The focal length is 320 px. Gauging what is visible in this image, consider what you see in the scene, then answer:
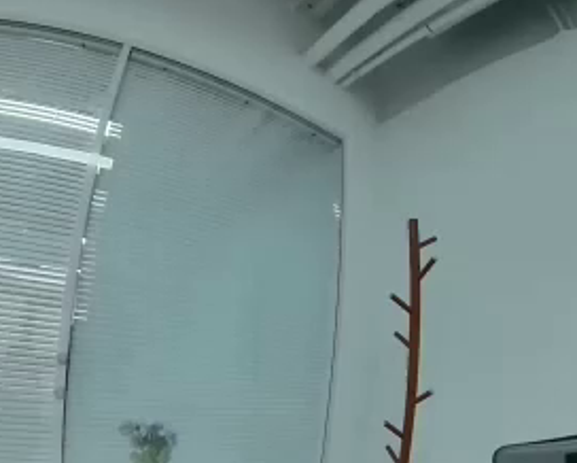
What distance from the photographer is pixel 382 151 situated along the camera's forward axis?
191.4 cm

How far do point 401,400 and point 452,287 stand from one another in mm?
537

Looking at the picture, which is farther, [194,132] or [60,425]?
[194,132]

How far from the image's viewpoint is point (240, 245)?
1.25 m

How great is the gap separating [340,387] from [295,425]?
27.6 cm

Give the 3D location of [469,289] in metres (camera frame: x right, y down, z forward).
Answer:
(0.757, 0.200, 1.275)

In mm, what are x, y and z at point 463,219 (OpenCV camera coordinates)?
(768, -84, 1413)

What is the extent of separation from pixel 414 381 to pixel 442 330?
465 mm

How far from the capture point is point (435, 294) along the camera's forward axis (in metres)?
1.37

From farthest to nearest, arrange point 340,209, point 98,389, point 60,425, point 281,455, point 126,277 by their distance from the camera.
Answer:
point 340,209 → point 281,455 → point 126,277 → point 98,389 → point 60,425

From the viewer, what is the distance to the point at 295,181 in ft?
4.99

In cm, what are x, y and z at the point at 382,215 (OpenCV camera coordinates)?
(49.5, -9.5, 175.3)

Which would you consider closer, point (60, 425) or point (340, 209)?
point (60, 425)

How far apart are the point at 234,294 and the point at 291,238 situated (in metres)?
0.38

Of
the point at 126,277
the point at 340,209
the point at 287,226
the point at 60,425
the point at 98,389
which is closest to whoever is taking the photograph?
the point at 60,425

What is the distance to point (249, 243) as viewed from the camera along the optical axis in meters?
1.28

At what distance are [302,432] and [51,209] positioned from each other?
1.28 m

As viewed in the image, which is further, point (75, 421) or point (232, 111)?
point (232, 111)

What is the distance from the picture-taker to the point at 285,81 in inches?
65.60

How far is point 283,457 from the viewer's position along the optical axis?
1076 mm

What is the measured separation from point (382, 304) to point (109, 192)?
129.1 centimetres

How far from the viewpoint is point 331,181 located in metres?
1.67

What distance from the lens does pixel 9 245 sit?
30.08 inches
